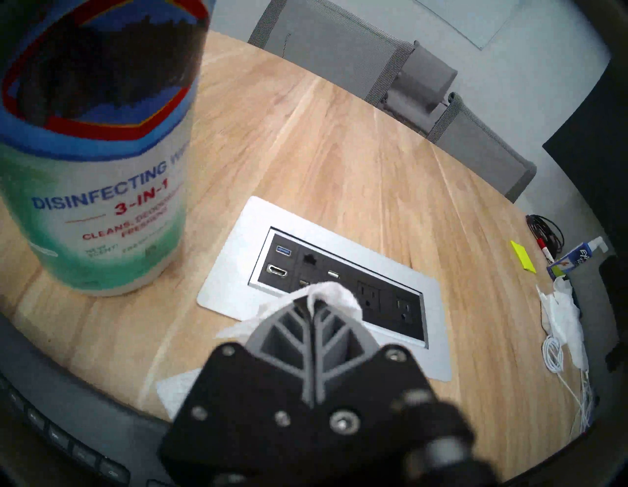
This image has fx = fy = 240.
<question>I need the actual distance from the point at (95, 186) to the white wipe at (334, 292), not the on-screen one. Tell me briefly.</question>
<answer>Around 11.0 cm, point to point.</answer>
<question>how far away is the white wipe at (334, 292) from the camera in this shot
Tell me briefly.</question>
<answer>Its depth is about 12.0 cm.</answer>
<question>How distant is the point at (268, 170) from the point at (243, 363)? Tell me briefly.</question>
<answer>roughly 24.0 cm</answer>
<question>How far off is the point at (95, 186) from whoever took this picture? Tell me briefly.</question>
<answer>About 7.2 cm.</answer>
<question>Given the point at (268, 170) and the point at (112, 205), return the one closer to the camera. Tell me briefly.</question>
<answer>The point at (112, 205), it seems.</answer>
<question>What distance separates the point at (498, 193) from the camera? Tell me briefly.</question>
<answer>71.5 cm.</answer>
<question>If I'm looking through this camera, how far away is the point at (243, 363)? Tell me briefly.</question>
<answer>I'd say 6.4 cm.</answer>
